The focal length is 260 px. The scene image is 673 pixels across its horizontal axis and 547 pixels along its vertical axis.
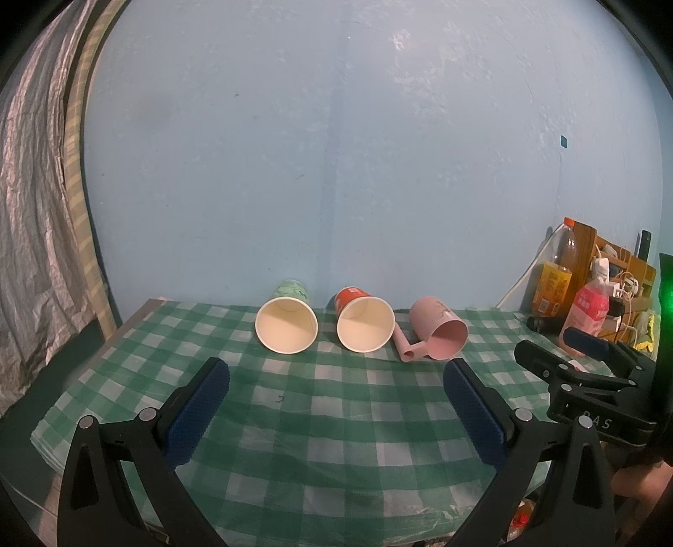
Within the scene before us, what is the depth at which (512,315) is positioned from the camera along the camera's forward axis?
1.707 ft

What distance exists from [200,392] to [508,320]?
0.629 meters

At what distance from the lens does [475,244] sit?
0.483m

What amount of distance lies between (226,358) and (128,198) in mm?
387

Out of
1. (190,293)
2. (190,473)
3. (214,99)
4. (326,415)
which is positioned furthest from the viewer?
(190,293)

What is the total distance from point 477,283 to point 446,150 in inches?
11.76

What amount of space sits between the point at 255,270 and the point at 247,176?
17.2cm

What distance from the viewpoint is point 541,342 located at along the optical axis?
0.419 metres

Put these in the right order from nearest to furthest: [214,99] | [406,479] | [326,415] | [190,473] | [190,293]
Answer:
1. [190,473]
2. [406,479]
3. [326,415]
4. [214,99]
5. [190,293]

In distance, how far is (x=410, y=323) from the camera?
44.5 centimetres

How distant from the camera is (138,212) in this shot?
39.4 centimetres

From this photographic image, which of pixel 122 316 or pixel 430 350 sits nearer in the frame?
pixel 430 350

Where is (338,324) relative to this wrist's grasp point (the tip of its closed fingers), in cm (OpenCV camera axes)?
(0.6, 2.8, 26.0)

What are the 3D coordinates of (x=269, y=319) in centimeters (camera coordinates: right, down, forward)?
(-9.7, 5.3, 37.2)

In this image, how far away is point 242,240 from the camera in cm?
44.2

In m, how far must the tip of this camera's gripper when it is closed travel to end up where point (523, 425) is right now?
0.096

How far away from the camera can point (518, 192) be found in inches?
17.36

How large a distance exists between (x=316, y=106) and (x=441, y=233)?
330 millimetres

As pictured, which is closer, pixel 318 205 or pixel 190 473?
pixel 190 473

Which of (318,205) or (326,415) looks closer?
(326,415)

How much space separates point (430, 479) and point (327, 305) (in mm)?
370

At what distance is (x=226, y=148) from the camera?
37.5 centimetres

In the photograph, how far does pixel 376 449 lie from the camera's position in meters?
0.228

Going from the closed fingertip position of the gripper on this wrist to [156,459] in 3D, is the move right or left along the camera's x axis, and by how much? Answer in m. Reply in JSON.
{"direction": "left", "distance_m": 0.046}

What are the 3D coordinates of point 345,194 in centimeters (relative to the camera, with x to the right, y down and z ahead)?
(1.9, -15.4, 42.8)

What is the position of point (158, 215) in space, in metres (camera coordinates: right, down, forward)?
(-0.340, -0.132, 0.403)

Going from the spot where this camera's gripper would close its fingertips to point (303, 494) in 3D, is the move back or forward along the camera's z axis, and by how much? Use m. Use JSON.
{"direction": "forward", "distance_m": 0.042}
